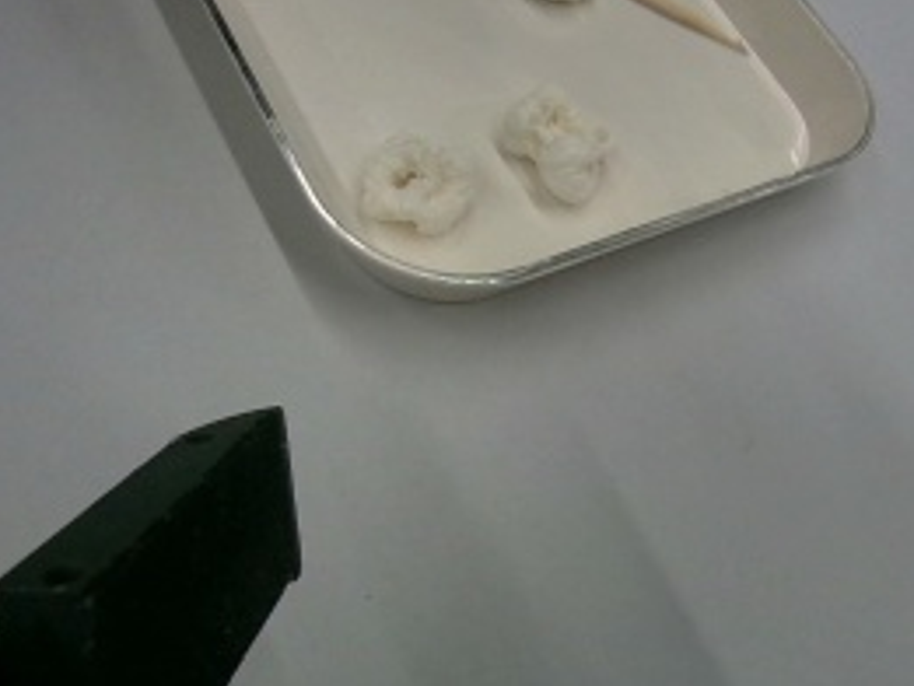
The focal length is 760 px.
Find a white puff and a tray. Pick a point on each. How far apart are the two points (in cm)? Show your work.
White puff: pixel (421, 176), depth: about 15.6 cm
Tray: pixel (358, 54), depth: about 17.7 cm
Offset across the image: about 3.9 cm
Depth offset = 17.7 - 15.6 = 2.1 cm
Straight-line distance = sqrt(offset across the image^2 + depth offset^2) = sqrt(3.9^2 + 2.1^2) = 4.4 cm
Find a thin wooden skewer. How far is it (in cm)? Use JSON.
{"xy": [730, 43], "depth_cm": 21.7}
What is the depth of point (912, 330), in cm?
19.4
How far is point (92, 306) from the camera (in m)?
0.136
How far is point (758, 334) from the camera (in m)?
0.178
